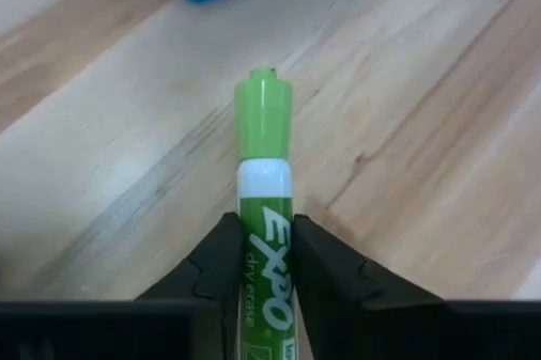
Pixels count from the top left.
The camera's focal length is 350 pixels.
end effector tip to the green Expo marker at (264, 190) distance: 1.8 cm
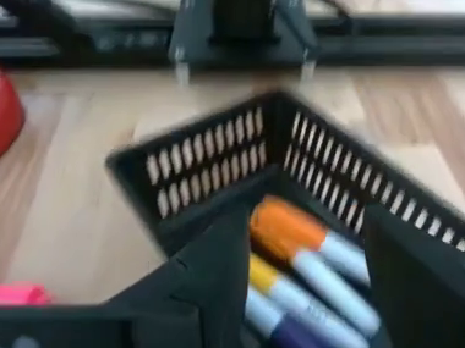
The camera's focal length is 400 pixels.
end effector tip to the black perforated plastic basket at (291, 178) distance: 14.1 cm
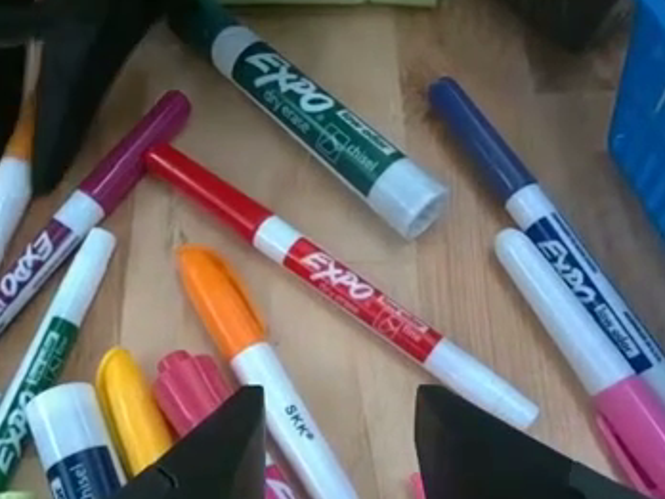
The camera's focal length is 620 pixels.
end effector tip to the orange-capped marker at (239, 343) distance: 6.3 cm
